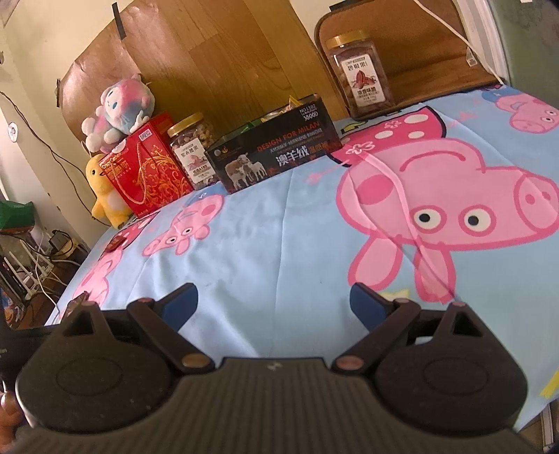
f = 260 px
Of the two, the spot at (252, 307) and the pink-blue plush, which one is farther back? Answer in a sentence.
Depth comparison of the spot at (252, 307) and the pink-blue plush: the farther is the pink-blue plush.
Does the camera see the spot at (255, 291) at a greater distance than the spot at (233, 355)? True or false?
True.
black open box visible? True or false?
True.
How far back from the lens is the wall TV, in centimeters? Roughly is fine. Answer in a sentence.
No wall TV in view, so I can't say.
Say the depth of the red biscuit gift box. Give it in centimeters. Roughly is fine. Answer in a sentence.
Looking through the camera, the red biscuit gift box is about 55 centimeters away.
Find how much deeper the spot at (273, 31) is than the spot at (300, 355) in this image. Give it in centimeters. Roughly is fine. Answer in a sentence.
Along the viewing axis, the spot at (273, 31) lies beyond the spot at (300, 355) by 31 centimeters.
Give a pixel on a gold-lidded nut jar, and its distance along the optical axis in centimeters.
(194, 150), 51 centimeters
